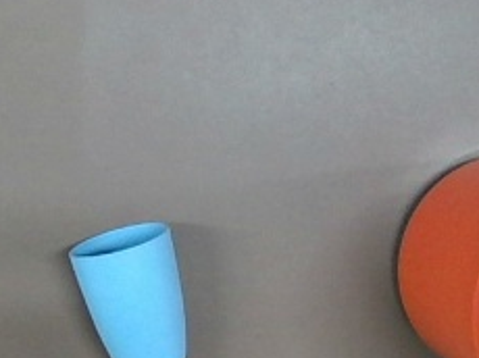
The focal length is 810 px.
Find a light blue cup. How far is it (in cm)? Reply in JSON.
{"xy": [125, 269], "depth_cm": 58.9}
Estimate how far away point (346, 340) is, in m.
0.668
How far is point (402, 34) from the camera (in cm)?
64.7
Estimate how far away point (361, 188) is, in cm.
65.8
